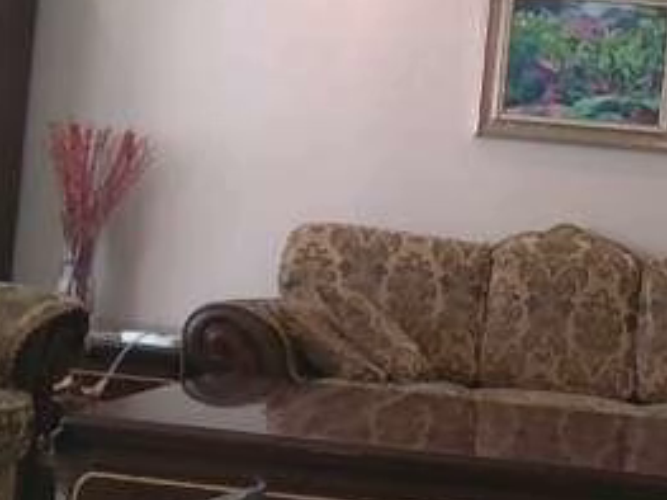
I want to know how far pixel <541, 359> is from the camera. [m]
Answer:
3.321 meters.
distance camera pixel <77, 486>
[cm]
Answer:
175.6 centimeters.
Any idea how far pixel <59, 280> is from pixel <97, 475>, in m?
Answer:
2.310 meters.
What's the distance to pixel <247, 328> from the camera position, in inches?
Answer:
116.0 inches.
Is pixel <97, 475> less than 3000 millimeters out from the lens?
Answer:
Yes.
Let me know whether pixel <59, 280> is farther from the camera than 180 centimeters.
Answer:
Yes.
